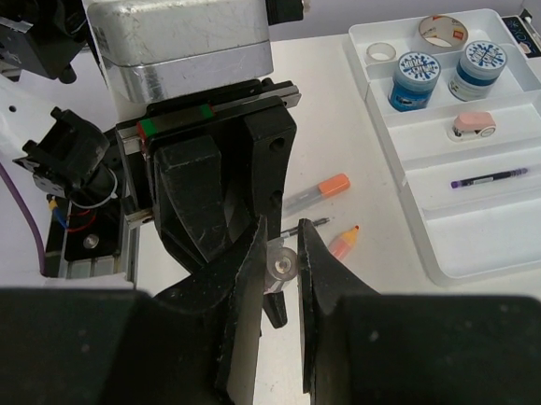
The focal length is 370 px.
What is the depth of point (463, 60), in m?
0.540
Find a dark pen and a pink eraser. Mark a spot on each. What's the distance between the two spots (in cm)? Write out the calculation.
Dark pen: at (491, 178), depth ≈ 49.6 cm
Pink eraser: at (473, 126), depth ≈ 51.7 cm
Gap across the image ≈ 7.6 cm
Depth gap = 51.7 − 49.6 = 2.1 cm
Total distance = √(gap across the image² + depth gap²) = √(7.6² + 2.1²) = 7.9 cm
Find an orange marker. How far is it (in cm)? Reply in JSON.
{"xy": [318, 190], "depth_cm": 49.7}
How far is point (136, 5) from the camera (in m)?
0.074
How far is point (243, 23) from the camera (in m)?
0.085
